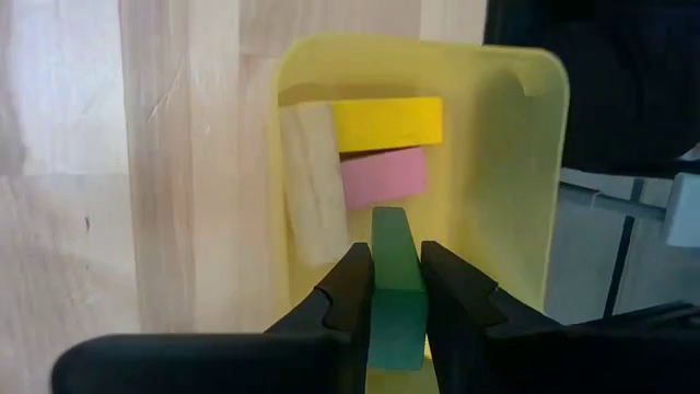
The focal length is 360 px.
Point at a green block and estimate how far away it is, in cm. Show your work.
Position in the image: (399, 299)
Endpoints: (376, 288), (424, 289)
Apparent span = sqrt((424 - 376)^2 + (289 - 288)^2) = 48 px
True span: about 1.1 cm
Distance = focal length * true span / apparent span = 360 * 1.1 / 48 = 8.3 cm
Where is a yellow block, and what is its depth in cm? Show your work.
Position in the image: (380, 124)
Endpoints: (386, 98), (388, 147)
Apparent span = sqrt((388 - 386)^2 + (147 - 98)^2) = 49 px
True span: about 2.4 cm
Distance = focal length * true span / apparent span = 360 * 2.4 / 49 = 17.6 cm
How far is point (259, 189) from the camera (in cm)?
17.4
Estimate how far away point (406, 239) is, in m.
0.110
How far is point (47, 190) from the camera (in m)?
0.142
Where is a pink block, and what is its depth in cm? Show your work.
Position in the image: (383, 175)
Endpoints: (379, 153), (389, 199)
Apparent span = sqrt((389 - 379)^2 + (199 - 153)^2) = 47 px
True span: about 2.4 cm
Distance = focal length * true span / apparent span = 360 * 2.4 / 47 = 18.4 cm
